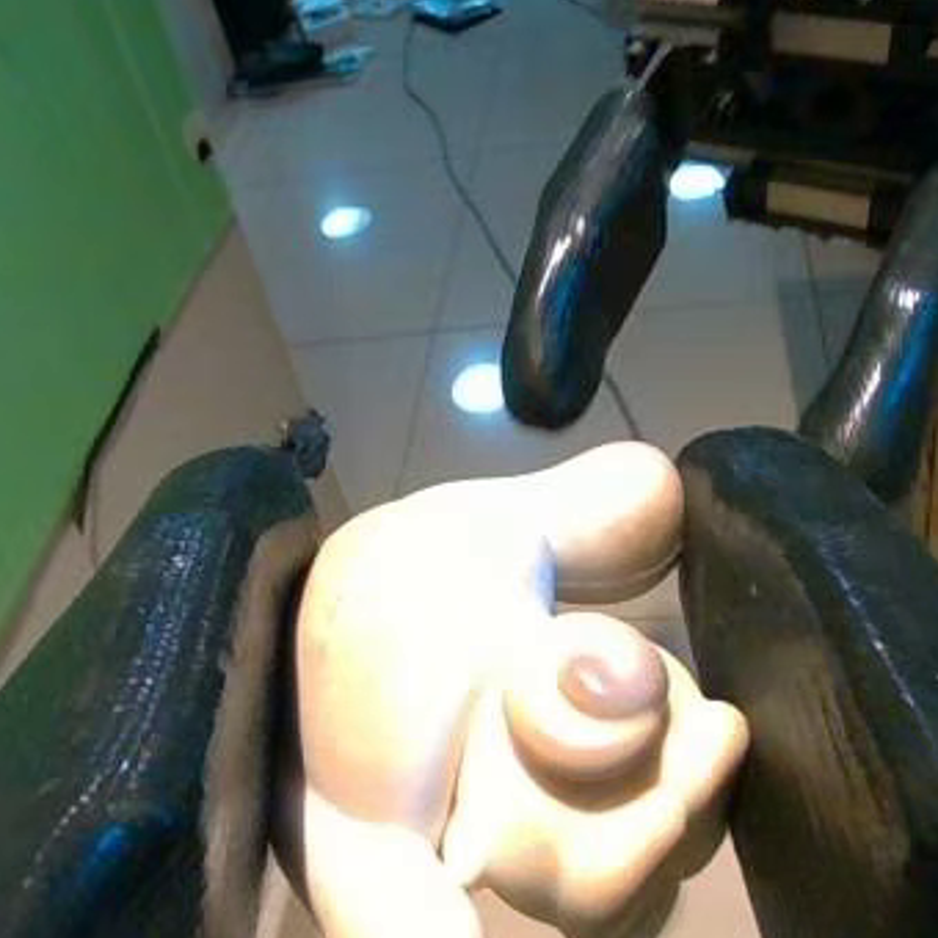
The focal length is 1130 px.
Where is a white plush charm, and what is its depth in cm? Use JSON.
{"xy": [506, 746], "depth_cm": 7.9}
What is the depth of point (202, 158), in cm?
91.6
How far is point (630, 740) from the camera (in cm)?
7.5
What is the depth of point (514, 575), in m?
0.09
